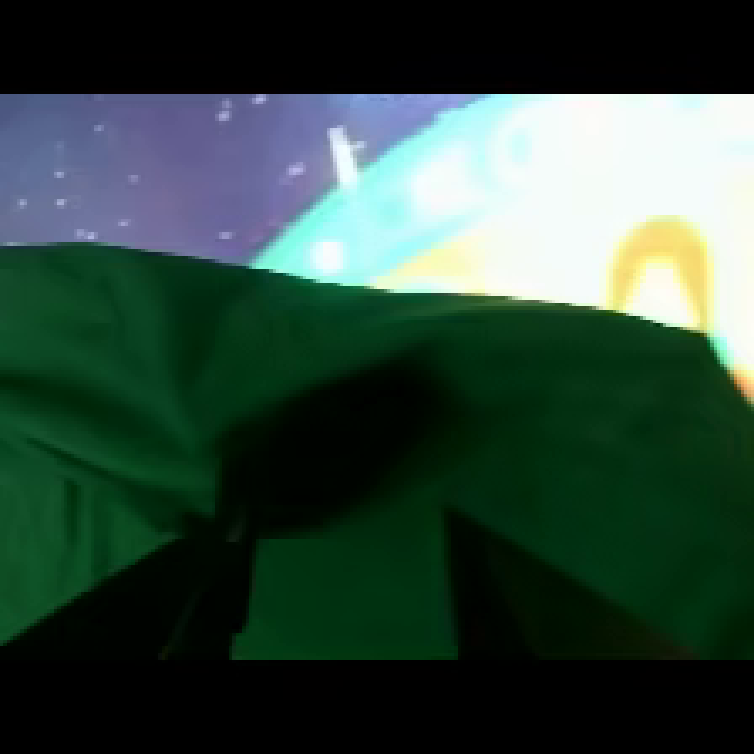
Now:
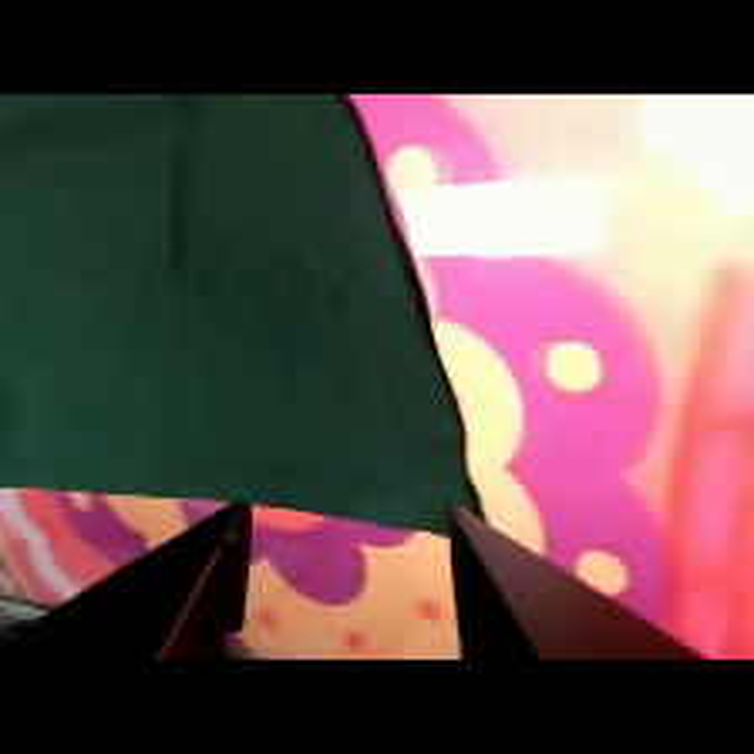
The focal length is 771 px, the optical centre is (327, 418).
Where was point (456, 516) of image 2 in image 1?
on the gripper
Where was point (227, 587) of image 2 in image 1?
on the gripper
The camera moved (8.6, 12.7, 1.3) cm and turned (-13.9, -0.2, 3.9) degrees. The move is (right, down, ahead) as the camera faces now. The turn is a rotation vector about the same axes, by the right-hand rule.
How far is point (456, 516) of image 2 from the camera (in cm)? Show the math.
Match in image 1: it moves with the camera, so can't triangulate
Depth by eye: about 18.7 cm
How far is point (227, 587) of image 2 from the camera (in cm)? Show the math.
Match in image 1: it moves with the camera, so can't triangulate
Depth by eye: about 17.3 cm
